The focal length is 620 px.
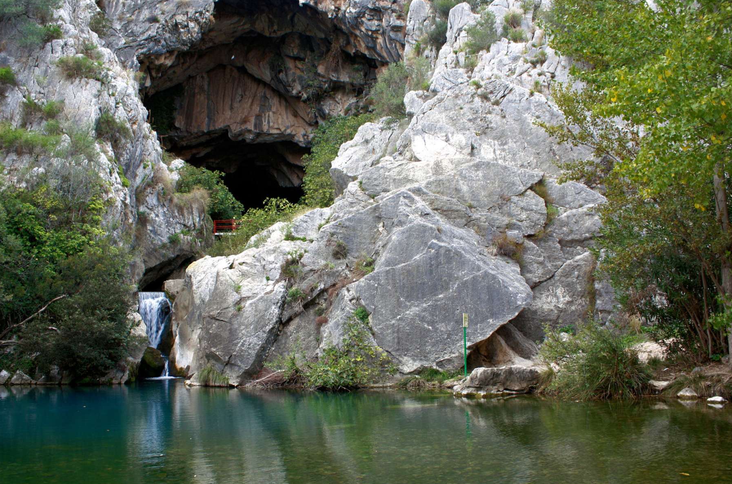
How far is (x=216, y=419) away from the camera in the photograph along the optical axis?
12.9 m

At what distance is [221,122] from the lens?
43.5 meters

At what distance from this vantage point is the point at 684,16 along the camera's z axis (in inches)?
463

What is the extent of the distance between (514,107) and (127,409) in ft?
59.4

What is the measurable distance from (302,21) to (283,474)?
122 feet

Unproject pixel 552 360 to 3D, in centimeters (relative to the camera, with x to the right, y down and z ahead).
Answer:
(464, 296, 1542)

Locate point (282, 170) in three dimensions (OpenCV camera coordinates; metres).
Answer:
(-6.74, -5.76, 49.54)

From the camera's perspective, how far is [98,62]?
3209cm

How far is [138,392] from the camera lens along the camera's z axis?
2002cm

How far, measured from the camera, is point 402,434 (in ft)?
33.9

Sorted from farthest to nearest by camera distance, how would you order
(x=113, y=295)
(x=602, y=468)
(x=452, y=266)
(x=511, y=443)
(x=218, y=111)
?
(x=218, y=111), (x=113, y=295), (x=452, y=266), (x=511, y=443), (x=602, y=468)

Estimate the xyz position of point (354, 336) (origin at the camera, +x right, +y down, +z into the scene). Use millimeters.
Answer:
(-367, 2967, 19267)

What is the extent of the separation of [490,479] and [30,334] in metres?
20.3

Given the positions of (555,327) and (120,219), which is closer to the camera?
(555,327)

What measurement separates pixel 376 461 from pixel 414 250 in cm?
1219

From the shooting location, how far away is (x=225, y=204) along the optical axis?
126ft

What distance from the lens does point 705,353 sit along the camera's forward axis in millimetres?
14153

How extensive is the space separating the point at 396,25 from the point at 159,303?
2067 cm

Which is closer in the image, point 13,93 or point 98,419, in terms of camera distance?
point 98,419

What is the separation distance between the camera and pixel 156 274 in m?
33.8

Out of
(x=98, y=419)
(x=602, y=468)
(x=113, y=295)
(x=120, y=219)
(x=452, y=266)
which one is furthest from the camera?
(x=120, y=219)

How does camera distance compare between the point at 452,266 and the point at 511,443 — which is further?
the point at 452,266

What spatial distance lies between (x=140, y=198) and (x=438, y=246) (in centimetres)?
1929
